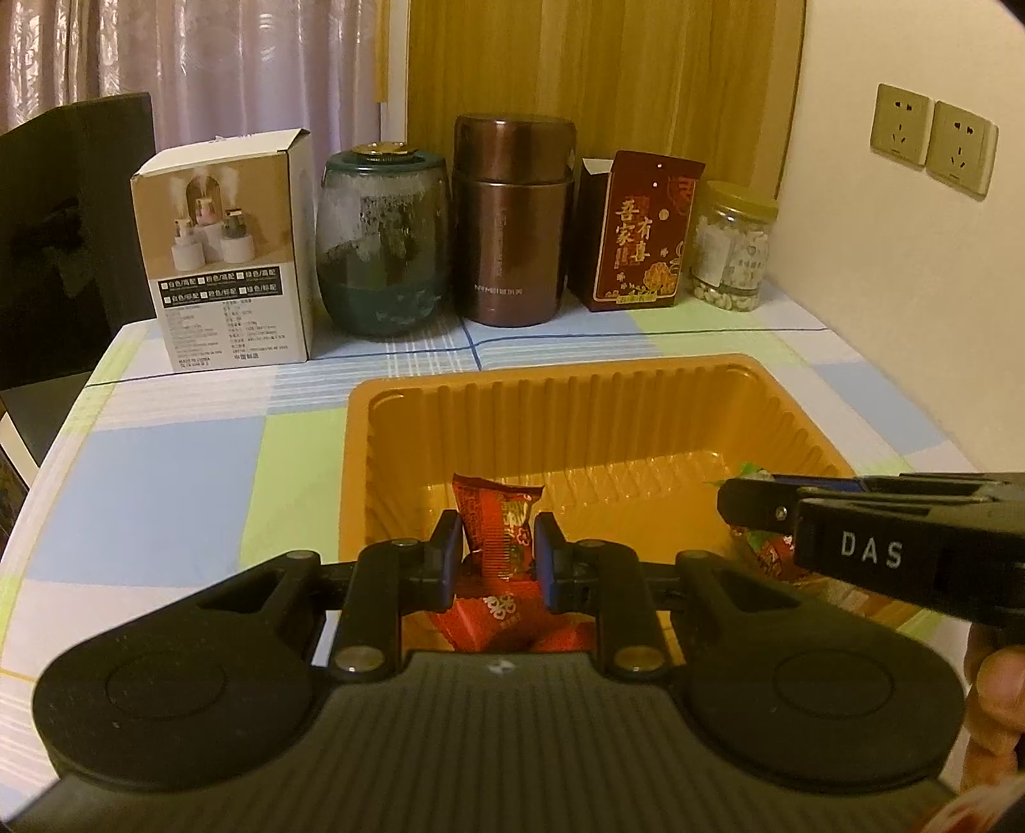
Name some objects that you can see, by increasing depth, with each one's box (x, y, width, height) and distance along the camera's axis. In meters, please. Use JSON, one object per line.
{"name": "white cardboard box", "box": [131, 129, 184, 242], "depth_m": 0.296}
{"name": "orange plastic tray", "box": [340, 355, 513, 207], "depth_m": 0.312}
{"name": "dark green glass jar", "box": [316, 142, 133, 194], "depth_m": 0.359}
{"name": "brown metal thermos", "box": [452, 114, 124, 213], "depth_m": 0.379}
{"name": "clear jar with lid", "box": [688, 181, 90, 130], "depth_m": 0.475}

